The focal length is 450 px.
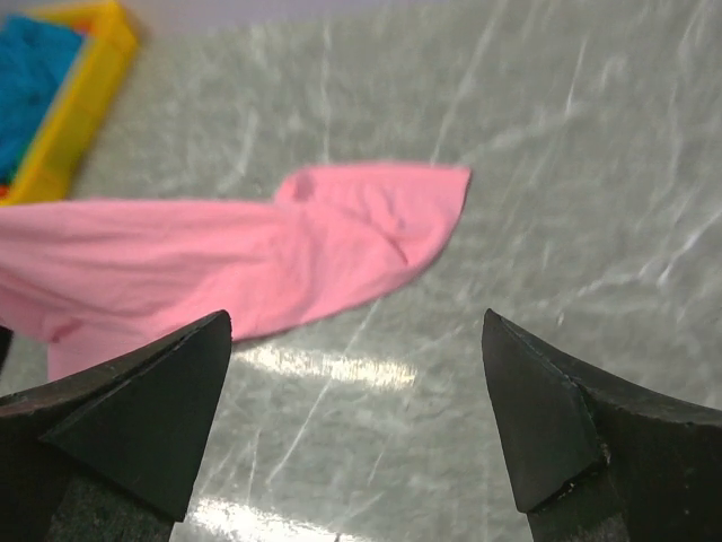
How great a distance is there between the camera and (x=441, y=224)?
445mm

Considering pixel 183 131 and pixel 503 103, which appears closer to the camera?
pixel 503 103

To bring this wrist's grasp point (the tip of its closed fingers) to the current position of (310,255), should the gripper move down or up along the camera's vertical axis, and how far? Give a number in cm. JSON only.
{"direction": "up", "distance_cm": 3.3}

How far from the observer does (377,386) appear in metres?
0.40

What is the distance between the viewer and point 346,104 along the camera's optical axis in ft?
1.78

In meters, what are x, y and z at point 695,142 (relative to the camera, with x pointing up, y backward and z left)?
(0.117, -0.407, -0.303)

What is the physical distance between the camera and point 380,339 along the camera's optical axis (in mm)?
417

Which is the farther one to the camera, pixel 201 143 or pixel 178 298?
pixel 201 143

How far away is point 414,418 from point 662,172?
1.048 feet

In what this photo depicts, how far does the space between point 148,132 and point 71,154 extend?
0.12 m

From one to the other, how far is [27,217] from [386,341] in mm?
376

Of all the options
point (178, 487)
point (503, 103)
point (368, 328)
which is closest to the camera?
point (178, 487)

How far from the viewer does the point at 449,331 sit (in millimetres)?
402

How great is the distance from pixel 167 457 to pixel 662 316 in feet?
1.26

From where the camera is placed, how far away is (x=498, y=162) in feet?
1.50

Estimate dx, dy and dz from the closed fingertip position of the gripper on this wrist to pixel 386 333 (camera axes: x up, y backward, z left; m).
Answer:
(-0.042, -0.268, -0.021)

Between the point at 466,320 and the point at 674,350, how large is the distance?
0.539 ft

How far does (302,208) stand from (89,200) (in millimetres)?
334

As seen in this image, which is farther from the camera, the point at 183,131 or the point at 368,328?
the point at 183,131

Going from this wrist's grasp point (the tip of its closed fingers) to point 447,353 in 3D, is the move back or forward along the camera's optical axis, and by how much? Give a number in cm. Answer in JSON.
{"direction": "forward", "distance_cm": 24.6}

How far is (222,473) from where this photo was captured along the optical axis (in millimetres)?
409

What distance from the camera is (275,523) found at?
37.9cm

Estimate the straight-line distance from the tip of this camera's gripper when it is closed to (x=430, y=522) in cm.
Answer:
27.5

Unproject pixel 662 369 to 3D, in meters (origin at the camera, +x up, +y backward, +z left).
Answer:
(-0.079, -0.345, -0.230)

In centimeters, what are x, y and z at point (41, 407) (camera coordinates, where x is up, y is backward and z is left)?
(-2.2, -7.1, 5.3)

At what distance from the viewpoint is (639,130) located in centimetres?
42.7

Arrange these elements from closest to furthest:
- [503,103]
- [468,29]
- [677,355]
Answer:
[677,355] < [503,103] < [468,29]
